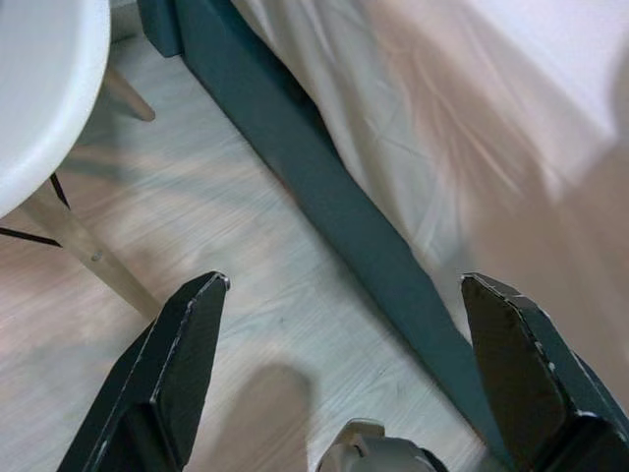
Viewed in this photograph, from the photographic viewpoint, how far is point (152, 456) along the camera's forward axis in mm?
70

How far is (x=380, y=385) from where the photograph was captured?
58.7cm

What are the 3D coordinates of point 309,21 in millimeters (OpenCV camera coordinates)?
(-10, -226, 422)

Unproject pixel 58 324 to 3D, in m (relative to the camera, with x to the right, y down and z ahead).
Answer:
(-0.353, 0.121, 0.540)

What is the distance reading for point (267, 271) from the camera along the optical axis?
25.12 inches

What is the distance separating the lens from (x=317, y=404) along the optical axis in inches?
22.12

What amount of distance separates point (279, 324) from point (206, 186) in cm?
27.8

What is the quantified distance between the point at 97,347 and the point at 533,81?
58.3 centimetres

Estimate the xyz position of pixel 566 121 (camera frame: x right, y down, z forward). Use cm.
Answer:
(17.8, -8.1, 28.5)

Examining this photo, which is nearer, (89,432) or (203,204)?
(89,432)

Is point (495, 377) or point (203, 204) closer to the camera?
point (495, 377)

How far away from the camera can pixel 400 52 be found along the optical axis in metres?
0.35

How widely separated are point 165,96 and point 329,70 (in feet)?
1.56

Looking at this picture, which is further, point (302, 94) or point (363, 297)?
point (363, 297)

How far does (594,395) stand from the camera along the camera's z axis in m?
0.07

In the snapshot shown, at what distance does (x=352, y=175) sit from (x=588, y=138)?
0.24 meters

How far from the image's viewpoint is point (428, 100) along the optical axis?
347 millimetres

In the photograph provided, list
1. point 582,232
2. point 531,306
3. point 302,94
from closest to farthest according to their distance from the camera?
1. point 531,306
2. point 582,232
3. point 302,94

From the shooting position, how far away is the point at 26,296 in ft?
1.79

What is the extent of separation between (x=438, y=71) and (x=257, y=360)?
0.44 metres

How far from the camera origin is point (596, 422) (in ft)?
0.21

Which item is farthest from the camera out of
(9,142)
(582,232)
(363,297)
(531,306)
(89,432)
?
(363,297)

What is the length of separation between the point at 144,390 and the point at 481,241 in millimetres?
335
